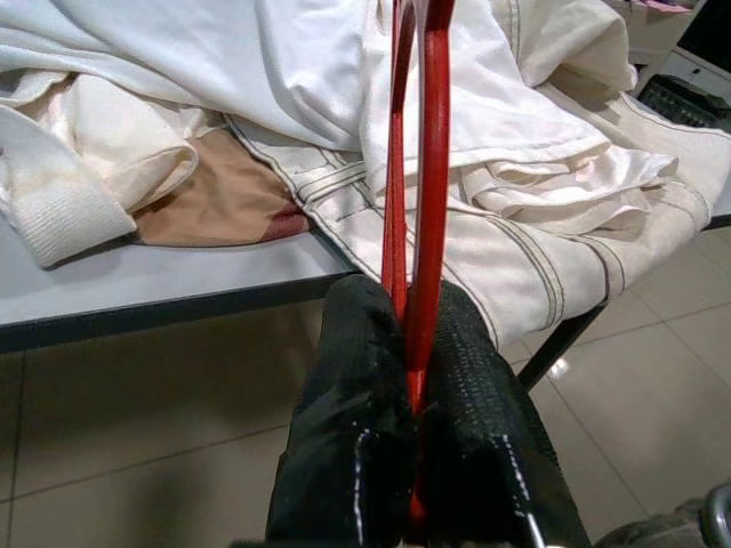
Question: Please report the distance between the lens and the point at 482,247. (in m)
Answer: 0.231

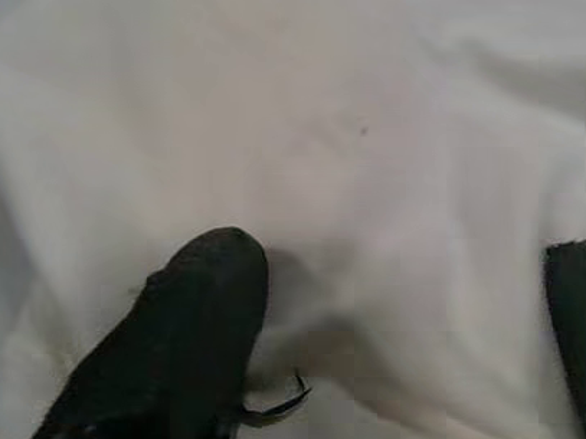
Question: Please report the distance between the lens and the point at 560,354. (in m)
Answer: 0.089

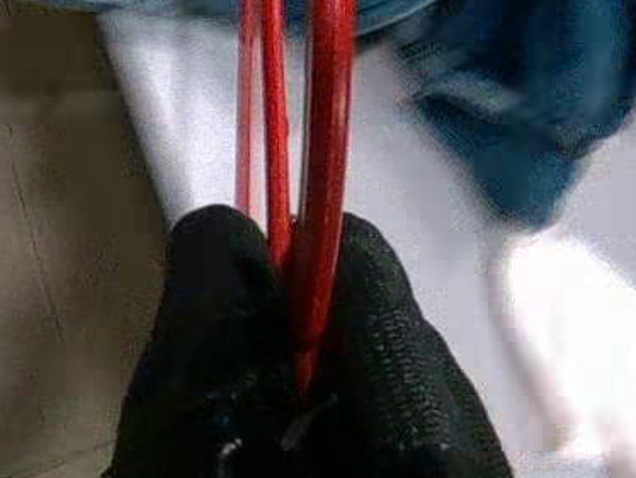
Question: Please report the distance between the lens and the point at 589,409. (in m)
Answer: 0.324

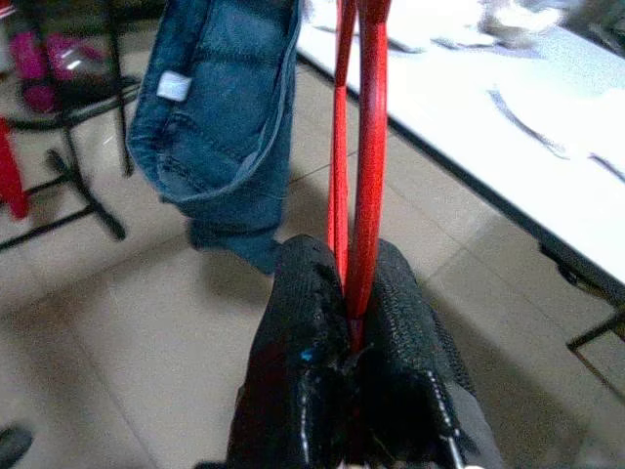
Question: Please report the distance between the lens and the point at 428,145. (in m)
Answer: 0.411

